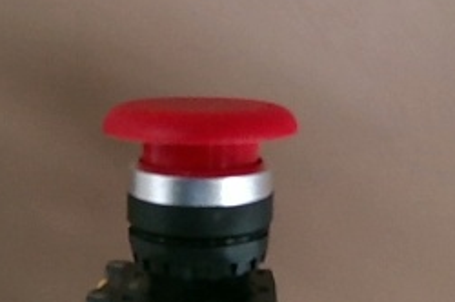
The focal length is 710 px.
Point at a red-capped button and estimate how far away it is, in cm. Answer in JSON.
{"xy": [202, 137], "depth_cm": 14.3}
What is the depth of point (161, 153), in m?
0.147
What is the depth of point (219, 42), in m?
0.325
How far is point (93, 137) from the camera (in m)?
0.331
